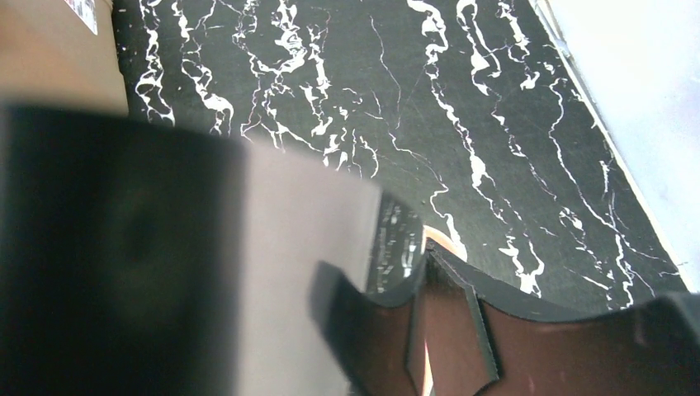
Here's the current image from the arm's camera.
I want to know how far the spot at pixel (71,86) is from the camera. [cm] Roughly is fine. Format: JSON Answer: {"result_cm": 26}
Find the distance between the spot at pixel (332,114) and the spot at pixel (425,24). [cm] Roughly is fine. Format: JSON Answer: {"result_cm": 13}
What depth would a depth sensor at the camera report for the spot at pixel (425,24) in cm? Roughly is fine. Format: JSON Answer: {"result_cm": 35}
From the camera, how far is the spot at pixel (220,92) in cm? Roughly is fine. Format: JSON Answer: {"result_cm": 34}
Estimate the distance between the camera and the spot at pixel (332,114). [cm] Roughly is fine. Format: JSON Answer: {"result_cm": 32}
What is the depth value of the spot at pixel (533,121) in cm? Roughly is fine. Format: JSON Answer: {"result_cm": 30}
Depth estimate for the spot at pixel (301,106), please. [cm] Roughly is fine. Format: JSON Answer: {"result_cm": 32}
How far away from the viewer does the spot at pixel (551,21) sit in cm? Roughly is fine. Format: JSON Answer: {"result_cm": 35}
